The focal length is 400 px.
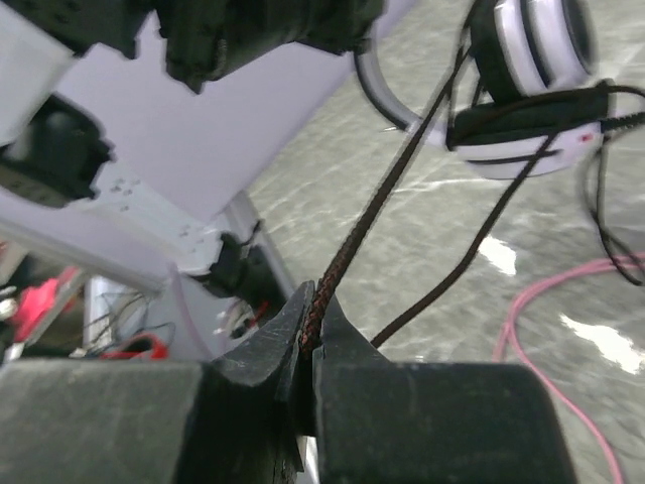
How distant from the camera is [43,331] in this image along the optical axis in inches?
51.32

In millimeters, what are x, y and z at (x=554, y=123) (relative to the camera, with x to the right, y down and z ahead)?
(149, -77, 260)

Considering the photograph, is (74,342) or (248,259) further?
(74,342)

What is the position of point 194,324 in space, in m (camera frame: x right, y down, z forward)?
(-0.266, 0.165, 0.773)

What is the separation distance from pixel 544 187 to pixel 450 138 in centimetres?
21.5

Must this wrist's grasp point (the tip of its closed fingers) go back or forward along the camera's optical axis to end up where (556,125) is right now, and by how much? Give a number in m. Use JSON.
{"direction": "forward", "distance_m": 0.111}

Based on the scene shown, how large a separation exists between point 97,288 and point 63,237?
0.414 metres

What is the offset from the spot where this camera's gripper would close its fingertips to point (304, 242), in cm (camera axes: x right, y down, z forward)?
(-3.8, -1.4, 53.1)

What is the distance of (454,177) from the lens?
545mm

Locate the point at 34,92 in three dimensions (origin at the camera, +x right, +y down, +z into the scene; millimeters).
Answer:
(-207, -104, 275)

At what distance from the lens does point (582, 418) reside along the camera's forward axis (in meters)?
0.342

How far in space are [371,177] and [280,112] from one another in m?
0.299

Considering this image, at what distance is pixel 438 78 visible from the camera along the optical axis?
65.5cm

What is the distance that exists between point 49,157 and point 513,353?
19.31 inches

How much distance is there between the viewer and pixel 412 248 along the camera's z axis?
0.534 metres

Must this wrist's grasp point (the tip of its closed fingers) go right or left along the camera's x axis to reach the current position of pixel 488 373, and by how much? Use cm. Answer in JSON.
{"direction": "right", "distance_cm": 1.9}

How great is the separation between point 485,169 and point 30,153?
1.305 ft

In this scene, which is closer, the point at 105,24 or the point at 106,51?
the point at 105,24

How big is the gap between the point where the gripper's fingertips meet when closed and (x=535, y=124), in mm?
209

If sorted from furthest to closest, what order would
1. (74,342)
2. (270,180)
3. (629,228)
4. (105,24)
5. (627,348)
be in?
(74,342), (270,180), (629,228), (627,348), (105,24)

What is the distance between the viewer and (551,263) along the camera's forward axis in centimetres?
41.5

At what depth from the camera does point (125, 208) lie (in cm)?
44.7

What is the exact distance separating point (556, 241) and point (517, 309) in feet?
0.279

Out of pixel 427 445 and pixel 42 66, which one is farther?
pixel 42 66

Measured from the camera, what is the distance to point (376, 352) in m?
0.080

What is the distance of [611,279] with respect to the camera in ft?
1.230

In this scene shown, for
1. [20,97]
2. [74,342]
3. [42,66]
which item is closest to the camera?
[42,66]
